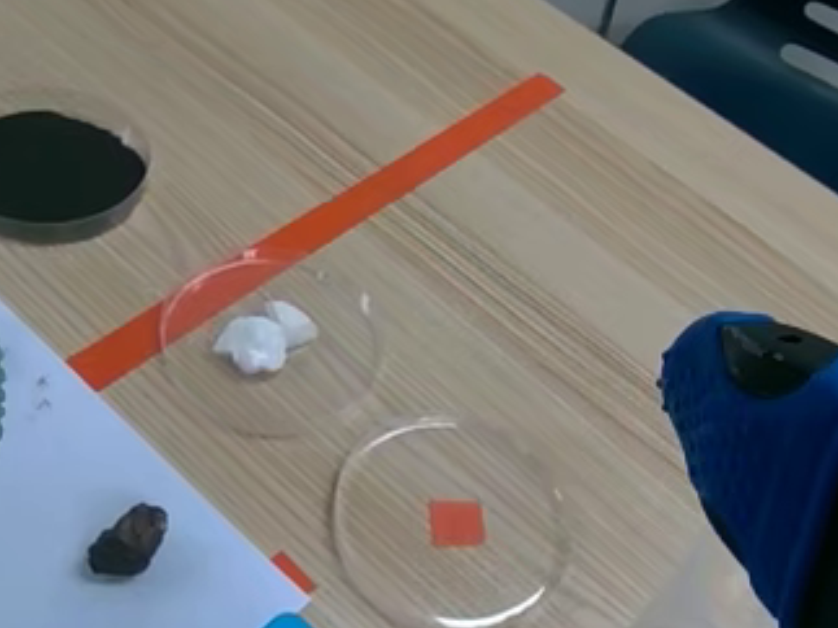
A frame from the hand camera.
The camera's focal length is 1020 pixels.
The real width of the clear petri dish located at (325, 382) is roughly 9.3 cm.
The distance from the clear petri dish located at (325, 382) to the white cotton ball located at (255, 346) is 3.3 cm.
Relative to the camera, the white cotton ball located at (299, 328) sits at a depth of 42.4 cm.
